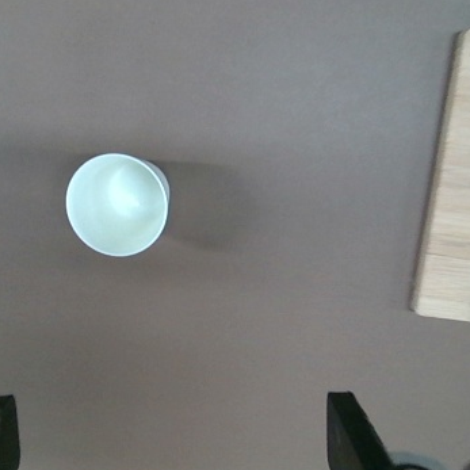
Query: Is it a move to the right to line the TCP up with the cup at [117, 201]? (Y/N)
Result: N.
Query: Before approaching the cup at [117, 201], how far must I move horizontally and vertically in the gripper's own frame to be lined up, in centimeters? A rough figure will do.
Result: left 6; up 3
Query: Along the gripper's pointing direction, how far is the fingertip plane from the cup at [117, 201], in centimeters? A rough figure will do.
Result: 30
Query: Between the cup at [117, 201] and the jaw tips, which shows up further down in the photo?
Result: The jaw tips.
